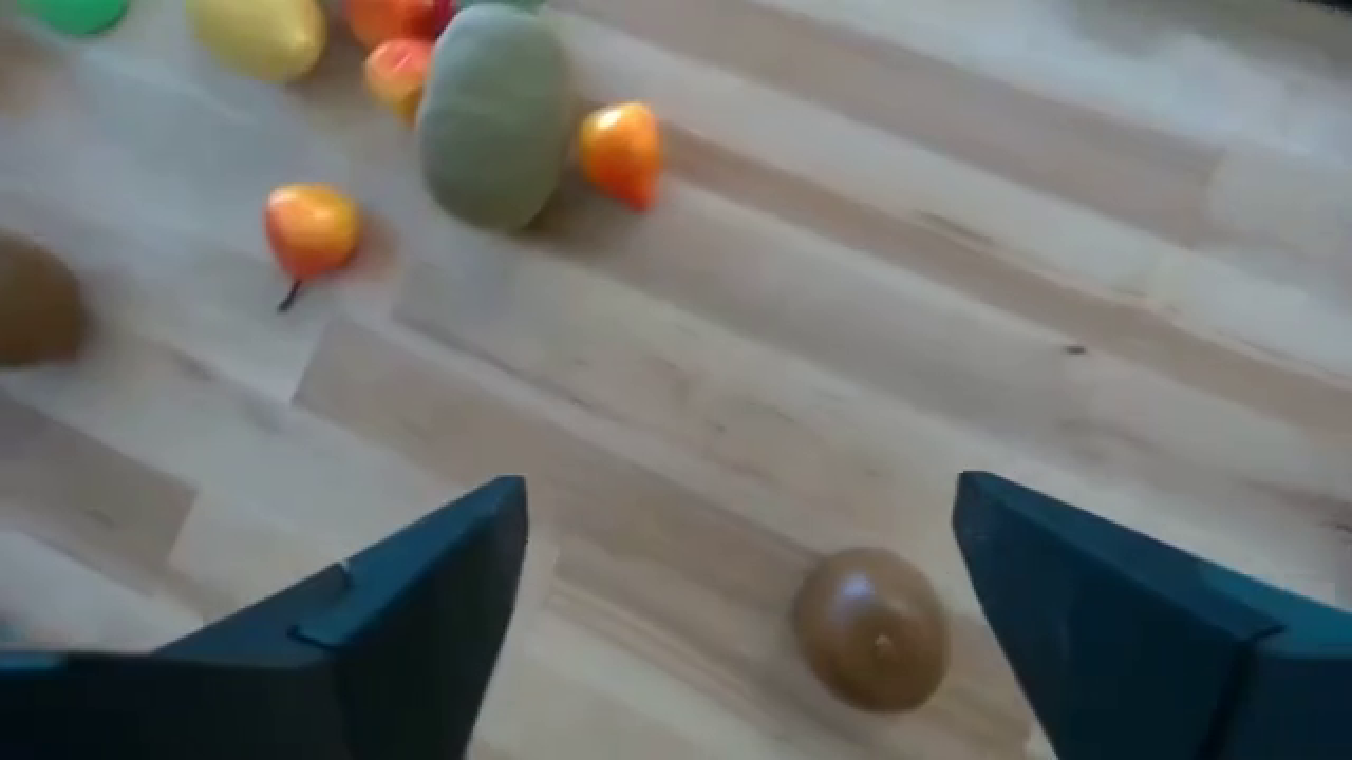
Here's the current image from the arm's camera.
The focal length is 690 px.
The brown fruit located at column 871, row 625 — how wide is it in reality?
5.0 centimetres

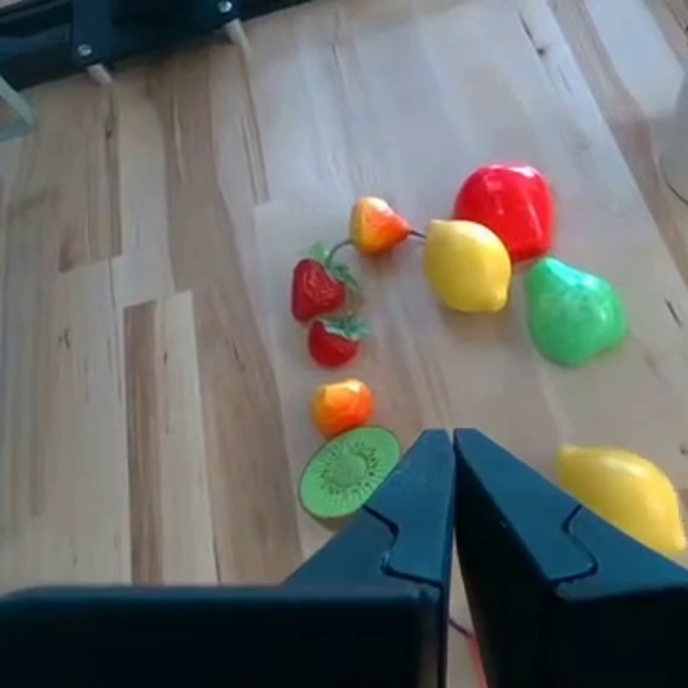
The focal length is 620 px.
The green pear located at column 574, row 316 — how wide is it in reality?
4.8 centimetres

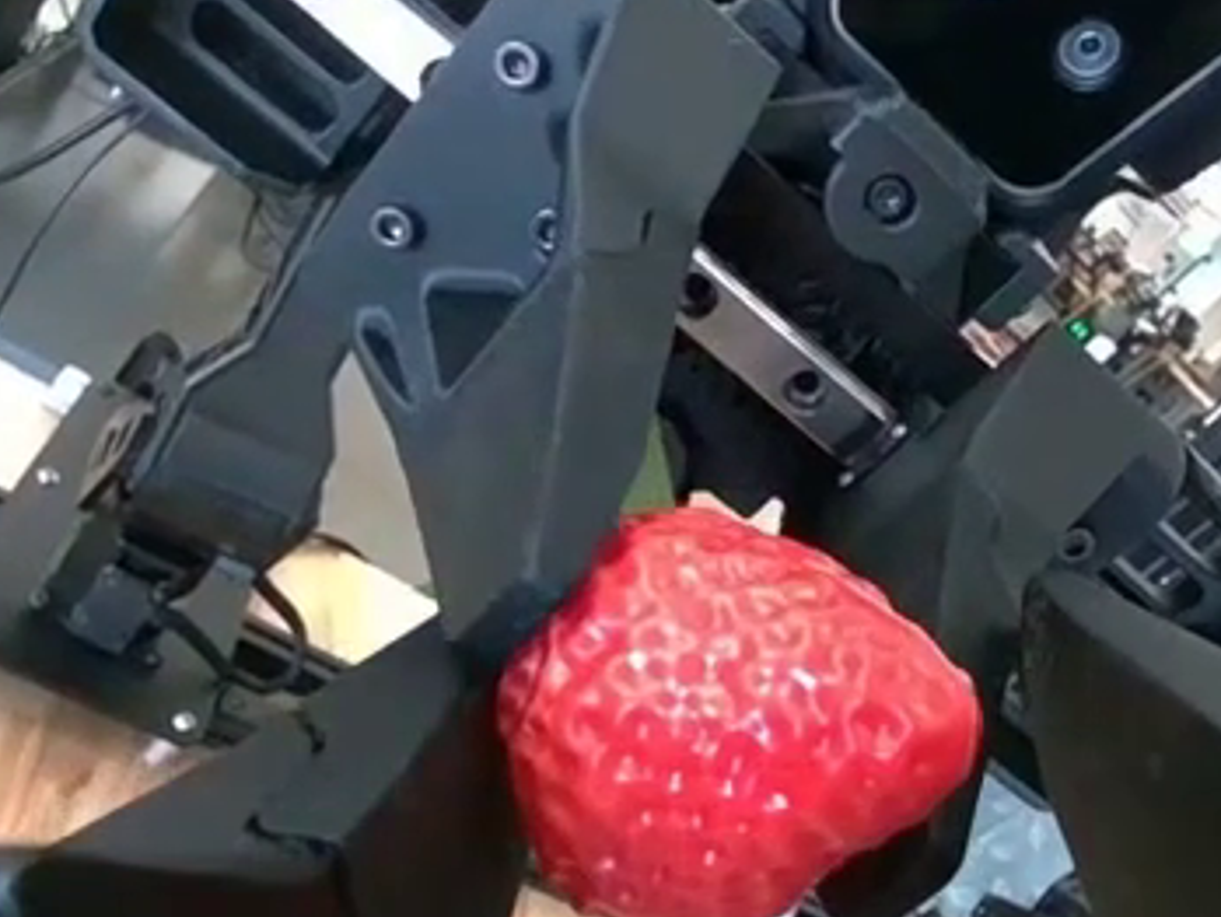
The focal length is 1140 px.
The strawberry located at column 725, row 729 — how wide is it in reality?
3.2 centimetres

